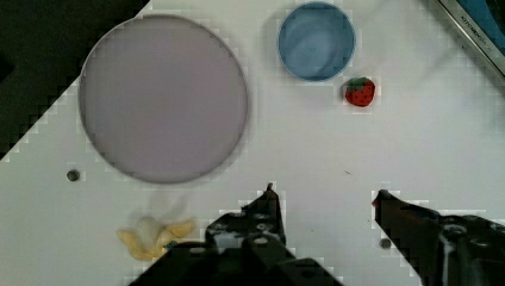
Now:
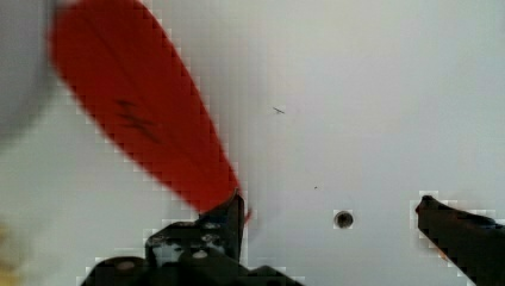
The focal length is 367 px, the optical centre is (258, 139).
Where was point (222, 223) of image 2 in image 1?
on the gripper
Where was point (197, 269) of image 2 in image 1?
on the gripper
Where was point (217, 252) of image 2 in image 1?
on the gripper
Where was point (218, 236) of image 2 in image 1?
on the gripper
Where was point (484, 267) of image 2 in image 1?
on the gripper
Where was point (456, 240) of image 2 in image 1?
on the gripper
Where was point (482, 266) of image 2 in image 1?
on the gripper
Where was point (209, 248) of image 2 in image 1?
on the gripper
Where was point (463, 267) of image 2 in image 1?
on the gripper
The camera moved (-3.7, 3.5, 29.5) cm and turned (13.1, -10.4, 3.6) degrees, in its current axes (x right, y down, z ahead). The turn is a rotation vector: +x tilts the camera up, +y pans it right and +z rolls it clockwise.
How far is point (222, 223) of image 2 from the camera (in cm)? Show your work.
Same point in image 1: it moves with the camera, so can't triangulate
Depth by eye ≈ 12.5 cm
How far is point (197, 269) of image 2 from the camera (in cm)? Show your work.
Same point in image 1: it moves with the camera, so can't triangulate
Depth by eye ≈ 9.5 cm
